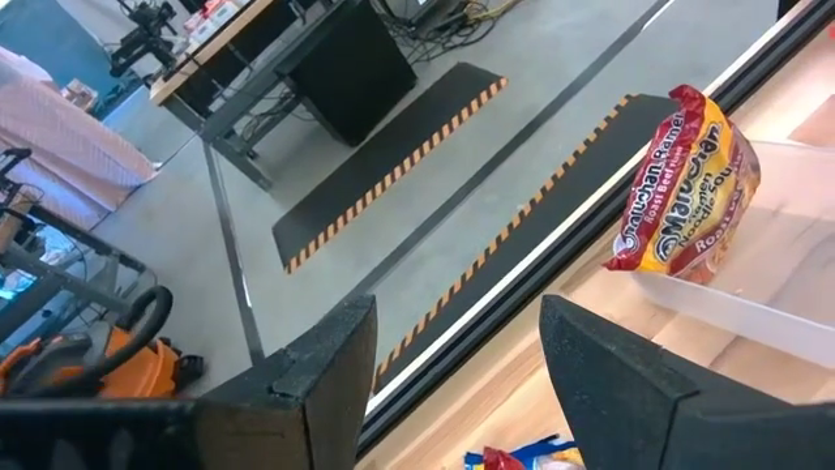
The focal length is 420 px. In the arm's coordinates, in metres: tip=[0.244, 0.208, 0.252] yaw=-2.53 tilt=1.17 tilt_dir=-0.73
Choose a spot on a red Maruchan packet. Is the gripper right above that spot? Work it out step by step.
Red Maruchan packet: pixel (697, 178)
Going straight down, the gripper lands: below the picture
Error right in the picture ≈ 0.114 m
Error up in the picture ≈ 0.159 m
Picture right, in the arm's axes = (cos(yaw), sin(yaw)) = (cos(-2.53), sin(-2.53)) = (-0.819, -0.574)
Picture up, in the arm's axes = (-sin(yaw), cos(yaw)) = (0.574, -0.819)
Move = error right * picture right + error up * picture up = 0.114 * (-0.819, -0.574) + 0.159 * (0.574, -0.819) = (-0.002, -0.196) m
Goal = tip + move = (0.244, 0.208) + (-0.002, -0.196) = (0.242, 0.012) m
Length of the move = sqrt((-0.002)^2 + (-0.196)^2) = 0.196 m
Lined up (within 0.02 m)? 0.196 >= 0.02, so no
